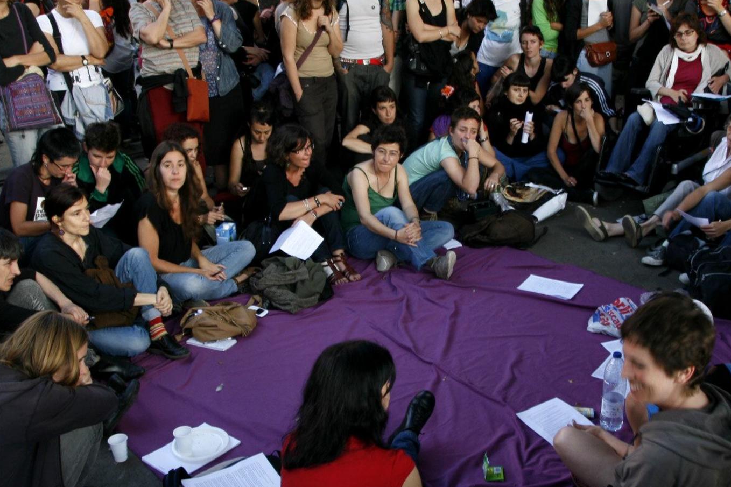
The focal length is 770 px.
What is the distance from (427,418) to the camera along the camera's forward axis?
3632 mm

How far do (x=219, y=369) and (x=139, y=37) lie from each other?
2.73m

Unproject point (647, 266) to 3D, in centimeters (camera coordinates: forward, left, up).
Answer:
(552, -207, -17)

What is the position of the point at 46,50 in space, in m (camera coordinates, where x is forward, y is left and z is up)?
(5.39, 2.18, 1.32)

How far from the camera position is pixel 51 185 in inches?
188

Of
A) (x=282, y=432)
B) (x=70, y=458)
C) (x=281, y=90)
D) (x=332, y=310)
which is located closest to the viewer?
(x=70, y=458)

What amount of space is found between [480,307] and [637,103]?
3.41m

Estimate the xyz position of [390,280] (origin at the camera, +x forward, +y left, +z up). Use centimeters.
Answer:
(541, -18, -26)

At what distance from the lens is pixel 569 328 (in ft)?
15.4

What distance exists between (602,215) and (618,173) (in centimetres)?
44

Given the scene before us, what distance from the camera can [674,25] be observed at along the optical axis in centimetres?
658

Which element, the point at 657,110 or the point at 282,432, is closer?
the point at 282,432

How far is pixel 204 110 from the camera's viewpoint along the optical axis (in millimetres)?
5995

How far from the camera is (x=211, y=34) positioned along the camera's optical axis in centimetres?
609

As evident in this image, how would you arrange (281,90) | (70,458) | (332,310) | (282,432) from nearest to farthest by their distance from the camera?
(70,458) → (282,432) → (332,310) → (281,90)

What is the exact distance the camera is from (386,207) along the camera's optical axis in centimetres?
565

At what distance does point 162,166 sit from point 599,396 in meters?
2.87

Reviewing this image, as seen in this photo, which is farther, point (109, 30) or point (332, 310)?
point (109, 30)

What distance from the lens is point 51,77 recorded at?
5.72 m

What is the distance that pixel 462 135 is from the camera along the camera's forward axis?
19.3 feet

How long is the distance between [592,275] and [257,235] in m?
2.39

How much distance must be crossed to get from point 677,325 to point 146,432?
105 inches

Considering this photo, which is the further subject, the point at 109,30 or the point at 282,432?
the point at 109,30
